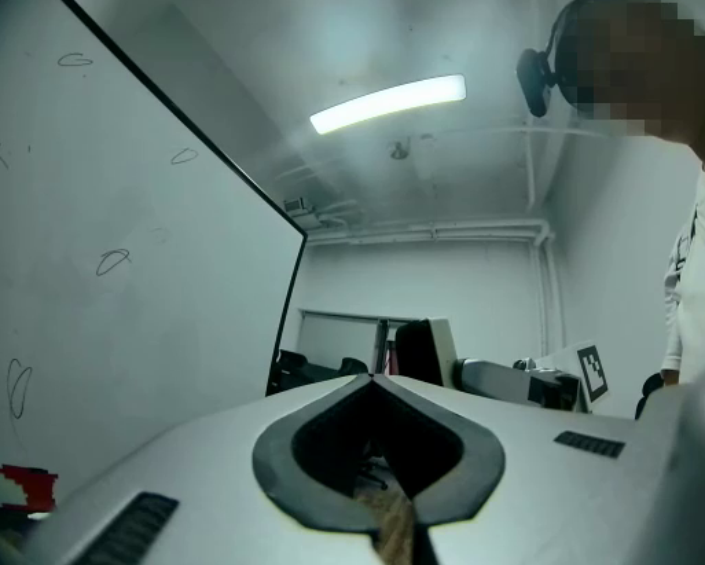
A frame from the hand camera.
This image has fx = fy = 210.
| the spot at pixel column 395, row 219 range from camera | 263.4 cm. |
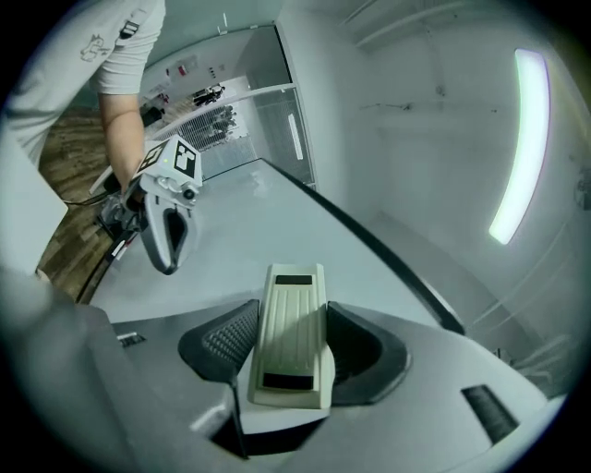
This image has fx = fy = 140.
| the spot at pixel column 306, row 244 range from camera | 19.4 cm. |
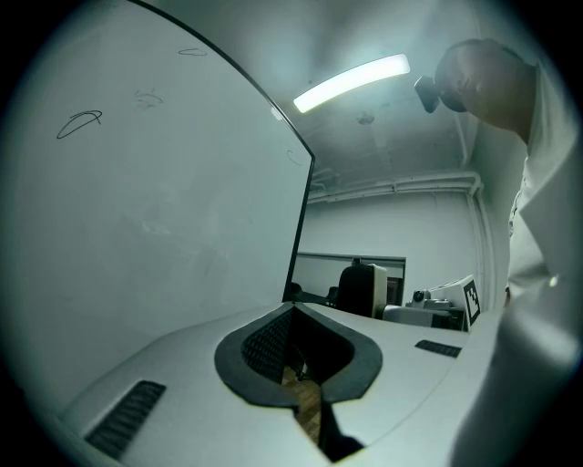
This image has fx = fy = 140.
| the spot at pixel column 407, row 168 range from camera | 152.7 cm. |
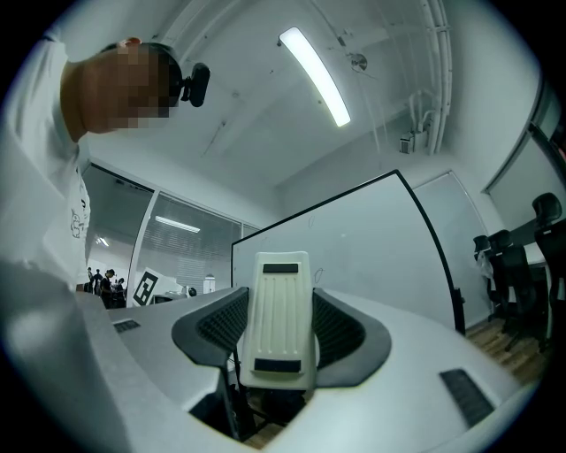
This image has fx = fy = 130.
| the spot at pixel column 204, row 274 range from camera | 141.4 cm. |
